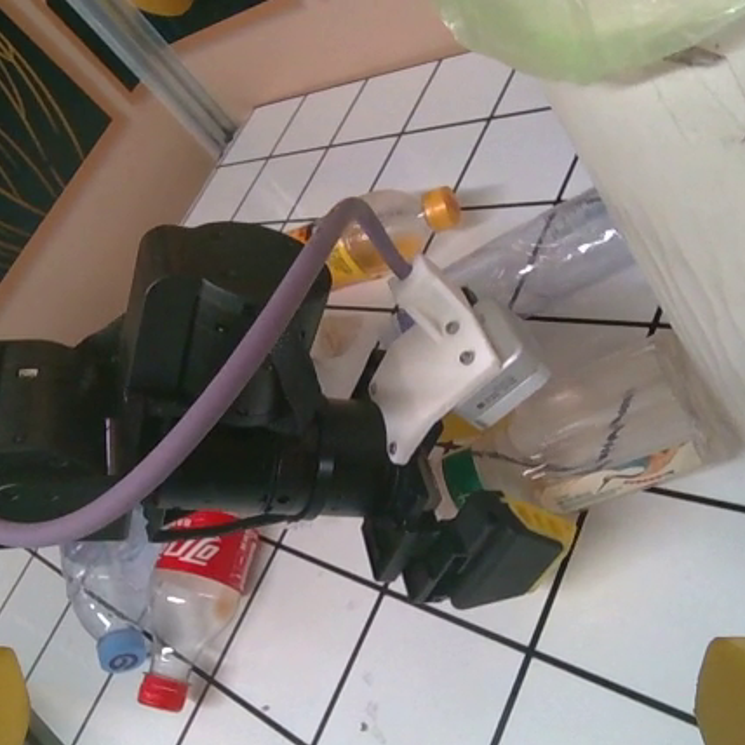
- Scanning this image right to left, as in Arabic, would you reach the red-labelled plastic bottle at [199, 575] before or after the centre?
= after
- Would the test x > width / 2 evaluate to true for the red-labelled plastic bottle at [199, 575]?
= no
